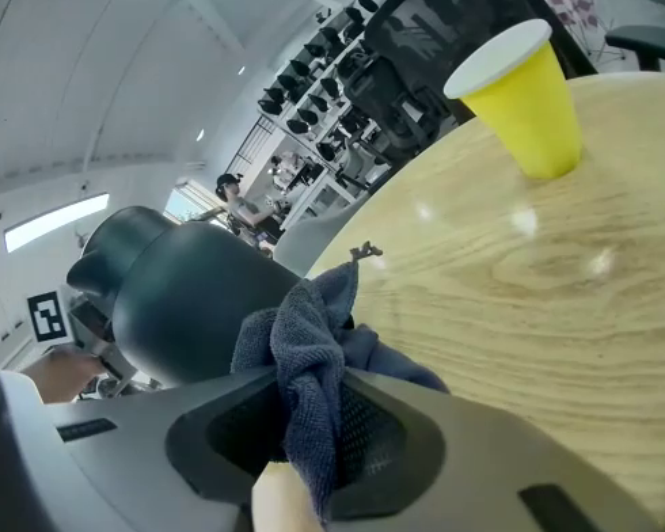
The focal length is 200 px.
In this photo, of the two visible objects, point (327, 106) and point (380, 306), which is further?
point (327, 106)

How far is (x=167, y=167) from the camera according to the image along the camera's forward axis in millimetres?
2349

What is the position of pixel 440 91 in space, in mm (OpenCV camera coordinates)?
(329, -505, 459)

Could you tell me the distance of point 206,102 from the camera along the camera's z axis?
2249mm

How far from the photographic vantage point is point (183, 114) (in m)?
2.033

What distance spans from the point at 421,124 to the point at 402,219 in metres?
1.450

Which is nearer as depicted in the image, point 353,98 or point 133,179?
point 353,98

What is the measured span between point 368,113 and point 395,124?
209mm

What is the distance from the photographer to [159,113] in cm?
163.3

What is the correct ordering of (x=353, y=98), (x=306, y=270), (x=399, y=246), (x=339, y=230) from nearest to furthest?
(x=399, y=246) < (x=306, y=270) < (x=339, y=230) < (x=353, y=98)

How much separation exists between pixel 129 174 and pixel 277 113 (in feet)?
6.571

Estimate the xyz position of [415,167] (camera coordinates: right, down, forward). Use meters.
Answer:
(0.121, -0.138, 0.266)

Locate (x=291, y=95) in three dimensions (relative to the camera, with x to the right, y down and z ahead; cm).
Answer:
(-43.7, -197.5, 191.5)

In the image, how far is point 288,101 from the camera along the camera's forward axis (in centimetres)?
195.8

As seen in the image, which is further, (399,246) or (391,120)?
(391,120)

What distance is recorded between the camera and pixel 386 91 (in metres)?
1.099

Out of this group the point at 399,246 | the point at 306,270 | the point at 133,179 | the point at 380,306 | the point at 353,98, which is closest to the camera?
the point at 380,306

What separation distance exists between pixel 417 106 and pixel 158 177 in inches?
134.12

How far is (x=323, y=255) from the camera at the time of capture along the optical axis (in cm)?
37.8

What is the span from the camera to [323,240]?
2.448ft

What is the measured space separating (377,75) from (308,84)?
1.335 meters

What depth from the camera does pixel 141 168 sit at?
182.5 cm

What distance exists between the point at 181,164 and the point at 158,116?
3.239ft
